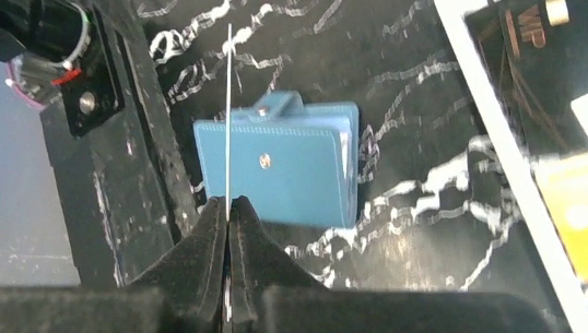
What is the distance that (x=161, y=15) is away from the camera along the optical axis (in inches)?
16.07

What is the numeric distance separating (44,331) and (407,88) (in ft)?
0.98

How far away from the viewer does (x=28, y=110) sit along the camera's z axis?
483 mm

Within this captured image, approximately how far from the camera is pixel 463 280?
11.32 inches

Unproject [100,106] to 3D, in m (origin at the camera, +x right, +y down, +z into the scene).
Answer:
(-0.185, -0.057, 0.430)

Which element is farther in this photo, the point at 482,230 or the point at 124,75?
the point at 124,75

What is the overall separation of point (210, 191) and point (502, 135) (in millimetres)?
185

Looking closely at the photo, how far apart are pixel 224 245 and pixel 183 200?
29.6 cm

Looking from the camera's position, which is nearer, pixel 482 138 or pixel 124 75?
pixel 482 138

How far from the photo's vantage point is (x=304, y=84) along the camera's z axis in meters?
0.34

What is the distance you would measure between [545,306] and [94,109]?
38.2 centimetres

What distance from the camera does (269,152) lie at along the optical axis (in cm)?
30.0

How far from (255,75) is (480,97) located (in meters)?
0.17

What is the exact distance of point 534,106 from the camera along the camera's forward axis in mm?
265

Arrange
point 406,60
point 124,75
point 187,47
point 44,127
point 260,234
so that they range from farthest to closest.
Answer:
1. point 44,127
2. point 124,75
3. point 187,47
4. point 406,60
5. point 260,234

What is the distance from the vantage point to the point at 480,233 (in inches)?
11.25

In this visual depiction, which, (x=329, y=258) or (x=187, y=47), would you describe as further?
(x=187, y=47)

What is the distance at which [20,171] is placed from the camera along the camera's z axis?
1.573 ft

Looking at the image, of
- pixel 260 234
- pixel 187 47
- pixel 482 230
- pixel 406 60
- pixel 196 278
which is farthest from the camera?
pixel 187 47

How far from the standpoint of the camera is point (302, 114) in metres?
0.33

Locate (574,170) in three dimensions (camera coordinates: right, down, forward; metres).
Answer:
(0.136, 0.002, 0.250)

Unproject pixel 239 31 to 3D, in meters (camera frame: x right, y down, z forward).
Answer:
(-0.043, -0.108, 0.369)

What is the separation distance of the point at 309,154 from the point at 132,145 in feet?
0.65
